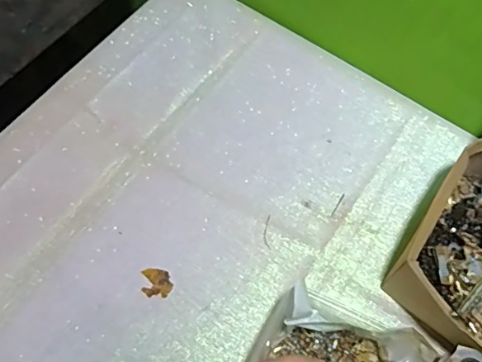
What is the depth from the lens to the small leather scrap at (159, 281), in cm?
57.5
